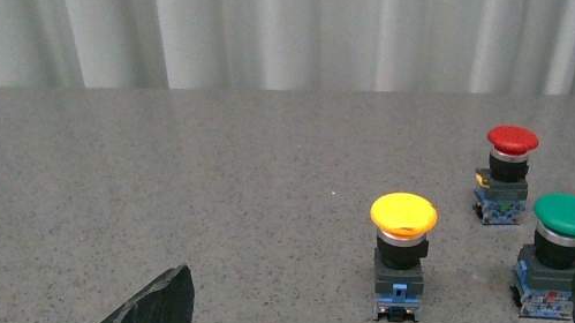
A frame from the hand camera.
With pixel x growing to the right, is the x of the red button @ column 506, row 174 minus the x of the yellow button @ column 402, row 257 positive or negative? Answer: positive
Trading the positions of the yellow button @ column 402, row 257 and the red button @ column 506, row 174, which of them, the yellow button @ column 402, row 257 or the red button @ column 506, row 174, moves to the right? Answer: the yellow button
